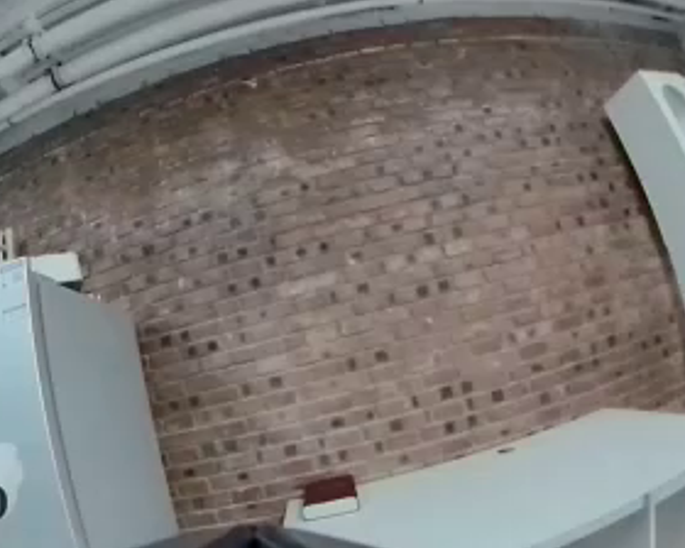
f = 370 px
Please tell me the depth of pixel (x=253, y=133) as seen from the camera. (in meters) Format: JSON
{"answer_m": 1.414}
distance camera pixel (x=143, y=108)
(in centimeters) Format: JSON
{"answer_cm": 142.5}
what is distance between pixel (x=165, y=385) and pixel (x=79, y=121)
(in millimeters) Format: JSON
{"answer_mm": 1287}
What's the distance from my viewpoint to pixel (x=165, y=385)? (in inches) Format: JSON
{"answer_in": 44.2}
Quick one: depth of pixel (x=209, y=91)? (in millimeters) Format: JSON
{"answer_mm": 1463}
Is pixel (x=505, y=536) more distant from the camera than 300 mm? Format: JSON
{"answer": true}
